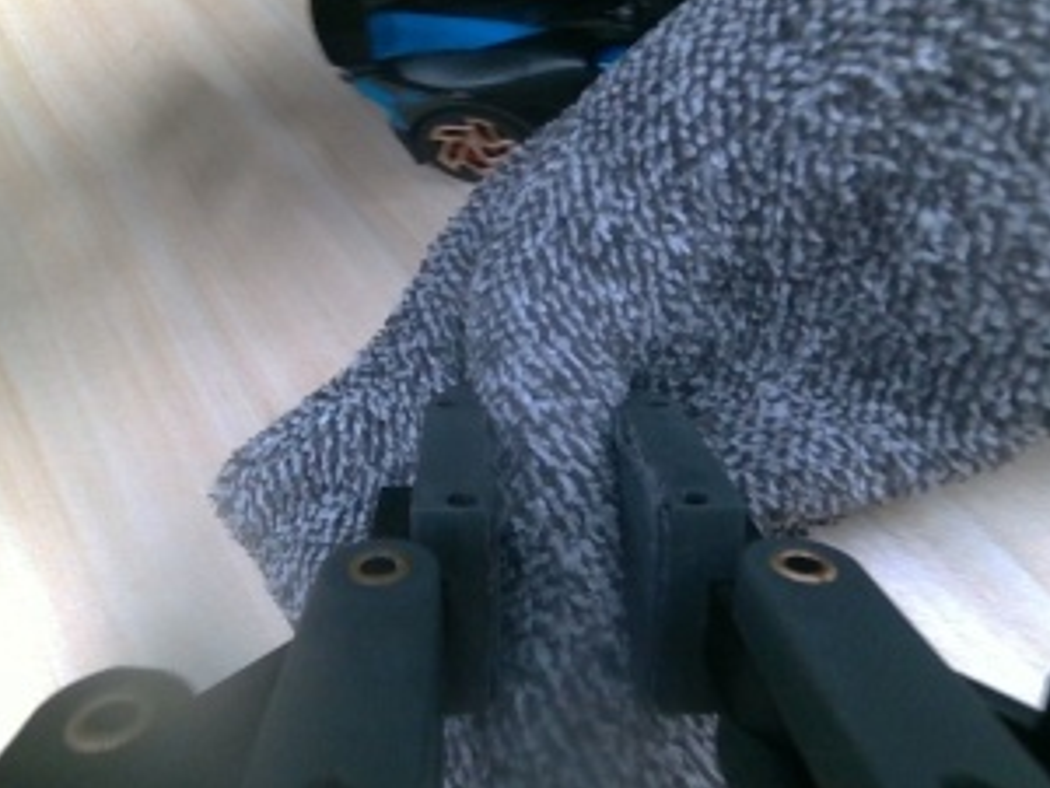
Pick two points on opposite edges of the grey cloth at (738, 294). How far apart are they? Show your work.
True span ≈ 6.2 cm
Opposite edges: (571, 110), (914, 488)
Apparent span = √((914 - 571)² + (488 - 110)²) = 510 px
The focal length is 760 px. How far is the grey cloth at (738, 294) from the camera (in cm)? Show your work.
Depth = focal length × true span / apparent span = 760 × 6.2 / 510 = 9.2 cm
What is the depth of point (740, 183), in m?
0.087
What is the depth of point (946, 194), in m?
0.082
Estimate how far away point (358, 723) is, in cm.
5.1
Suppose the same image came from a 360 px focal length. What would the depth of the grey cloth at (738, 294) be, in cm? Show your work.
Depth = focal length × true span / apparent span = 360 × 6.2 / 510 = 4.4 cm
